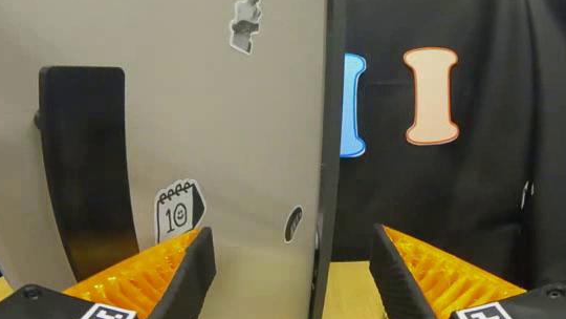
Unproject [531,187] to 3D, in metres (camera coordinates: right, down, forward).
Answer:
(0.699, 0.132, 0.766)

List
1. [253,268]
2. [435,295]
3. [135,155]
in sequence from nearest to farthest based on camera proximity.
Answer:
[435,295], [135,155], [253,268]

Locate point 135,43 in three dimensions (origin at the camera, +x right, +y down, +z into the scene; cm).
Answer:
(-6.9, -5.8, 13.6)

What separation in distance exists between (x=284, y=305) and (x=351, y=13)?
30.05 inches

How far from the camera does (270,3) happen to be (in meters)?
0.230

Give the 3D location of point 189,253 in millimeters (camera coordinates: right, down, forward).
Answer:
(-39, 47, 134)

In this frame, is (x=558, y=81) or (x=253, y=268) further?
(x=558, y=81)

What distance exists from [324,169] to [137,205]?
25.4 cm

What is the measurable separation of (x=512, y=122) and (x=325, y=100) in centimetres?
74.8

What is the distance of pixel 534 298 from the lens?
7.2 cm

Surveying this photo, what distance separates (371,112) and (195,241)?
739 mm

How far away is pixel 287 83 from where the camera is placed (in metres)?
0.277

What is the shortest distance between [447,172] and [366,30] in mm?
489

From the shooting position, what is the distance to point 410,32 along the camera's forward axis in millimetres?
780

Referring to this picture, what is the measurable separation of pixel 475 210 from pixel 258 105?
2.882 ft

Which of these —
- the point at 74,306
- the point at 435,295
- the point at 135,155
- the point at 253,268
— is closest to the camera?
the point at 74,306

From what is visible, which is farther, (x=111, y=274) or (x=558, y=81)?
(x=558, y=81)

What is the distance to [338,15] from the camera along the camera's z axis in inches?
12.75

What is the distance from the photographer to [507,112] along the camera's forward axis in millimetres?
795

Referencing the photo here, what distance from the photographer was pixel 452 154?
0.840 metres

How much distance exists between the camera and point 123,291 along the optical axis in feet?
0.328

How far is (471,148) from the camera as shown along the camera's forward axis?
32.92 inches

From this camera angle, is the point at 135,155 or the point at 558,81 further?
the point at 558,81
